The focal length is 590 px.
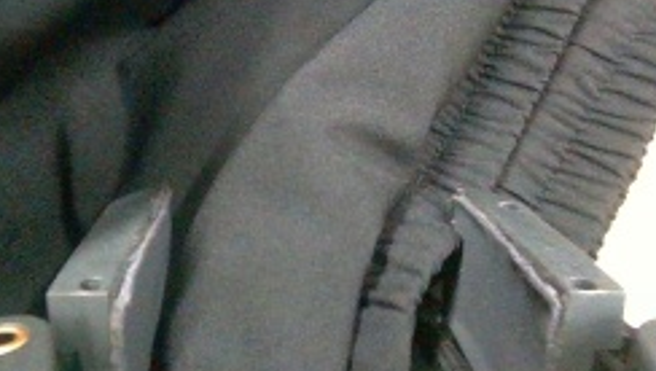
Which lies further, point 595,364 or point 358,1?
point 358,1

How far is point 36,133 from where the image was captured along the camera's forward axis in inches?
4.68

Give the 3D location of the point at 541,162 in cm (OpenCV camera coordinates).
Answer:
(4.1, -0.4, 12.1)

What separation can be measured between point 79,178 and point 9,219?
0.02m

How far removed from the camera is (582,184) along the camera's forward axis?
12.3cm

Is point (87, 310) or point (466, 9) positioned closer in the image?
point (87, 310)

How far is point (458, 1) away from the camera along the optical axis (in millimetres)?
107

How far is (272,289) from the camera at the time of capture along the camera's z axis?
8.8 cm

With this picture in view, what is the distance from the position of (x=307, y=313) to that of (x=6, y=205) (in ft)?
0.24

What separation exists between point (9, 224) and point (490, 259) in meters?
0.09

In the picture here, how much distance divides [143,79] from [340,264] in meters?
0.06

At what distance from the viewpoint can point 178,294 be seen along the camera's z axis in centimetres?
8.8

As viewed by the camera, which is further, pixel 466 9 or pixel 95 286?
pixel 466 9

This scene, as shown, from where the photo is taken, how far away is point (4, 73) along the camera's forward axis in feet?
0.36

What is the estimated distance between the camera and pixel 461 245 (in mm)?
99

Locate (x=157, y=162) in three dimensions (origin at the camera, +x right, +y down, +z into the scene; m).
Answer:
(-0.033, -0.004, 0.109)

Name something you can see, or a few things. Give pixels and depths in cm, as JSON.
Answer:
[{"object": "bunched elastic waistband", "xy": [549, 100], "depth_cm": 12.6}]

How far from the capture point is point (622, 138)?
12.6 centimetres
